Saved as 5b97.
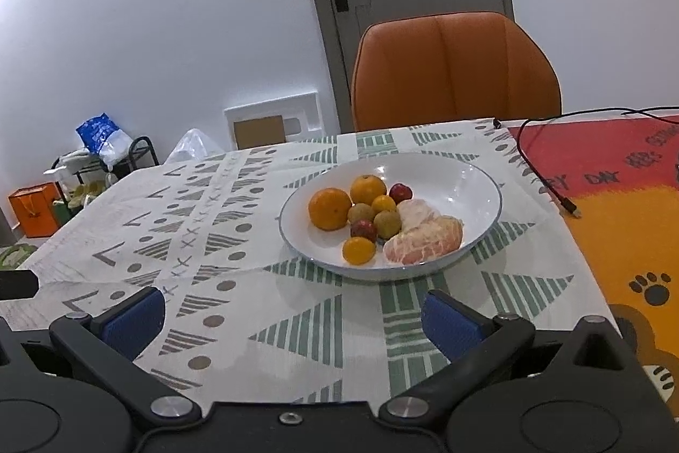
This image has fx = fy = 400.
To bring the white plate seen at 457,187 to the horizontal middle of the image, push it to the left.
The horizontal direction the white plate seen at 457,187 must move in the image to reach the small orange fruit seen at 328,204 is left.
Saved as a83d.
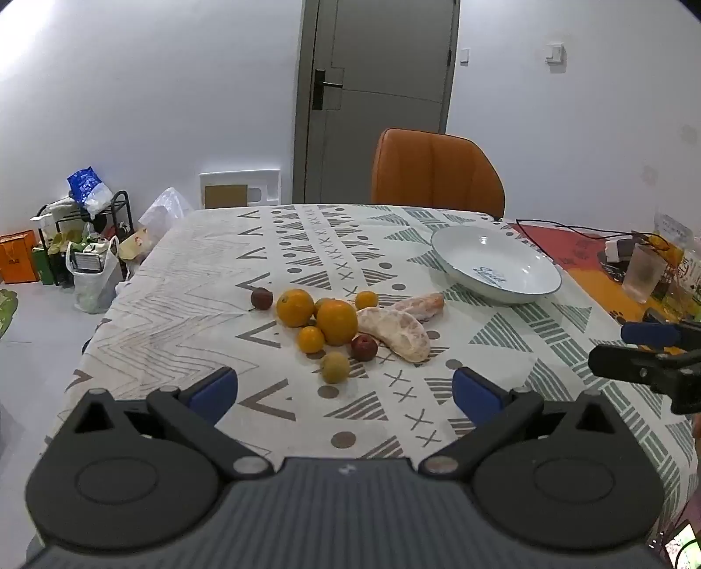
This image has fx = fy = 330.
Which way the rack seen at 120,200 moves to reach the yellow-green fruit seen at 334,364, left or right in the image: right.
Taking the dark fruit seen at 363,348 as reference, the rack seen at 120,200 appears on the left side in the photo.
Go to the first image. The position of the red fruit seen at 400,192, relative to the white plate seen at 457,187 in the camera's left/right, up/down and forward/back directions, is 55 millimetres to the left, 5 millimetres down and 20 millimetres forward.
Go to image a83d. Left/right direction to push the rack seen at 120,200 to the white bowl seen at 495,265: right.
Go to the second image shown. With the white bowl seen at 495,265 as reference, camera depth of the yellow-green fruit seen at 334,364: closer.
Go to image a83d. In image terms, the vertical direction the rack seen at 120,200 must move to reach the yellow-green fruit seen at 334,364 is down.
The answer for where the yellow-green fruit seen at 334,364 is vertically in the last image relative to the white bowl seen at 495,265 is down.
